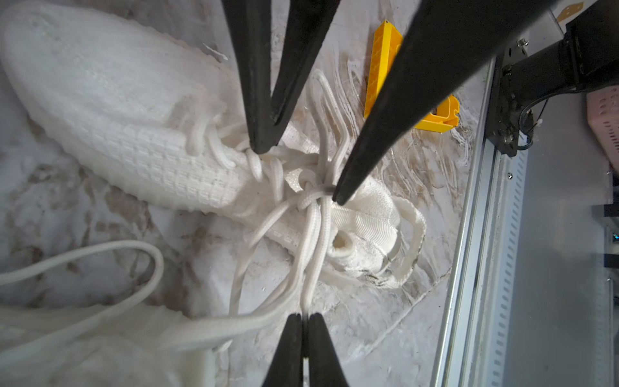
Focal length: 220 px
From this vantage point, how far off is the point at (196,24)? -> 155 mm
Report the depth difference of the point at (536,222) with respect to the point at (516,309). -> 52 mm
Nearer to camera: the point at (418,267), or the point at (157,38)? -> the point at (157,38)
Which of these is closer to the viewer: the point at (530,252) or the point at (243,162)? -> the point at (243,162)
